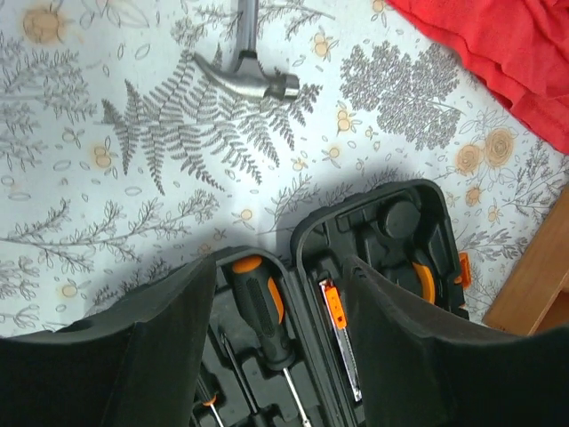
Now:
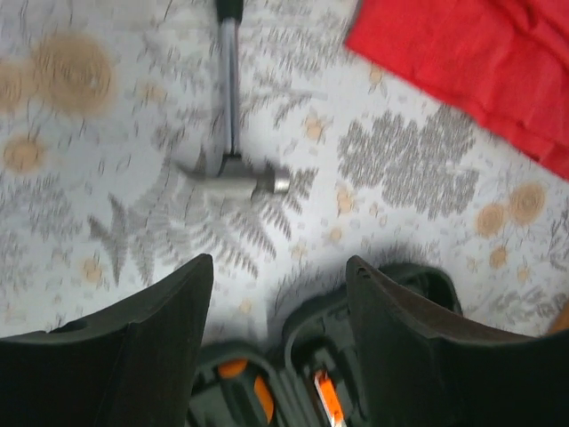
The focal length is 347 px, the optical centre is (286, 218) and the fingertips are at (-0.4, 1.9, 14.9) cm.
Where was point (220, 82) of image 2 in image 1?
out of view
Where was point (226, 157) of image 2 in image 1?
[243, 55]
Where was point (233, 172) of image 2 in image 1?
[248, 70]
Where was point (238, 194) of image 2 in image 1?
[250, 95]
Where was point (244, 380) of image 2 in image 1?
[258, 276]
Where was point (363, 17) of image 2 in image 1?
out of view
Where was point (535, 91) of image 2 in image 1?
[512, 38]
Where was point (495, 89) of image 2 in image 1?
[479, 32]
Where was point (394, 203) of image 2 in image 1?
[387, 129]
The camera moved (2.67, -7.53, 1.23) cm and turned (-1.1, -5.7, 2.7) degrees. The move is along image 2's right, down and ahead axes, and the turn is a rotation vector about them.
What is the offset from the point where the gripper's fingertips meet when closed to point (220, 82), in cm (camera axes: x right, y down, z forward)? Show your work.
Match in image 1: out of view, so can't triangulate
Depth ≈ 22.2 cm
Right of the camera = (x − centre x) × depth / focal length = (220 − 286) × 22.2 / 347 = -4.2 cm
Down from the camera = (y − centre y) × depth / focal length = (82 − 218) × 22.2 / 347 = -8.7 cm
From the fingertips = (right, down, depth) − fingertips = (-4.2, -8.7, 22.2) − (-0.4, 1.9, 14.9) = (-3.8, -10.6, 7.3) cm
Between the fingers? no
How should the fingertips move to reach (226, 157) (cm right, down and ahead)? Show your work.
Match in image 1: (243, 55)
Lens distortion: small
Corrected for the turn = (243, 55) rotated by (1.1, 5.7, -2.7) degrees = (270, 50)
Disparity in y = 50 − 157 = -107 px
Pixels from centre = 50 − 218 = -168 px
Depth = (focal length × move down − pixels from centre × move ahead) / disparity = (347 × (-7.53) − (-168) × 1.23) / (-107) = (-2612.91 − (-206.64)) / (-107) = -2406.27 / (-107) = 22.5 cm
Right of the camera = (x − centre x) × depth / focal length = (226 − 286) × 22.5 / 347 = -3.9 cm
Down from the camera = (y − centre y) × depth / focal length = (157 − 218) × 22.5 / 347 = -4.0 cm
From the fingertips = (right, down, depth) − fingertips = (-3.9, -4.0, 22.5) − (-0.4, 1.9, 14.9) = (-3.5, -5.9, 7.6) cm
Between the fingers? no
